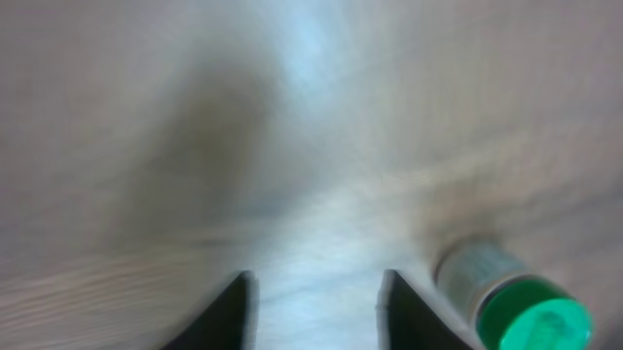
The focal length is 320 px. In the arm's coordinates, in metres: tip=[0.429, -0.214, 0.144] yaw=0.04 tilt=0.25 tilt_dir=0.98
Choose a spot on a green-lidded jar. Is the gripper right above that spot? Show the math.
Green-lidded jar: at (522, 314)
Where the gripper would land: (281, 169)
Error right in the image ~ 0.154 m
Error up in the image ~ -0.082 m
Image right, in the arm's axes = (cos(yaw), sin(yaw)) = (cos(0.04), sin(0.04)) = (0.999, 0.040)
Image up, in the arm's axes = (-sin(yaw), cos(yaw)) = (-0.040, 0.999)
Move = error right * image right + error up * image up = 0.154 * (0.999, 0.040) + (-0.082) * (-0.040, 0.999) = (0.157, -0.076) m
New position = tip + move = (0.429, -0.214) + (0.157, -0.076) = (0.586, -0.290) m
Distance to move = sqrt(0.157**2 + (-0.076)**2) = 0.174 m
Lined up (within 0.02 m)? 0.174 >= 0.02, so no
